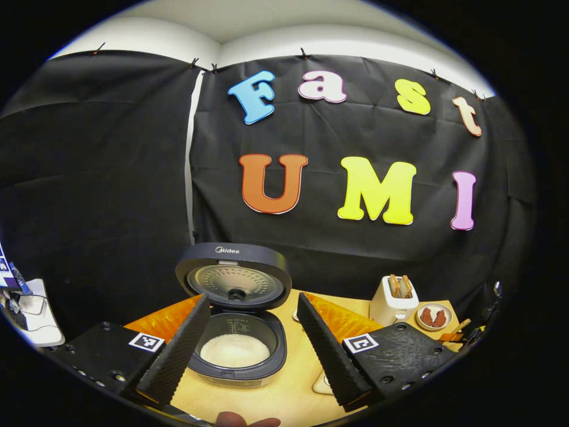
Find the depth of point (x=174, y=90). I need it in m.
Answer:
Roughly 0.66 meters
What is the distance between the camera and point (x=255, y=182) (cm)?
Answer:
Roughly 85 centimeters
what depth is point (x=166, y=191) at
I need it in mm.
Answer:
Roughly 785 millimeters
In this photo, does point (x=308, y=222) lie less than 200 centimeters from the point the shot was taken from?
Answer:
Yes
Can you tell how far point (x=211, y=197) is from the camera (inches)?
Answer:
Roughly 35 inches
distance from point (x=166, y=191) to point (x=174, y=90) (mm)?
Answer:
Roughly 626 millimeters
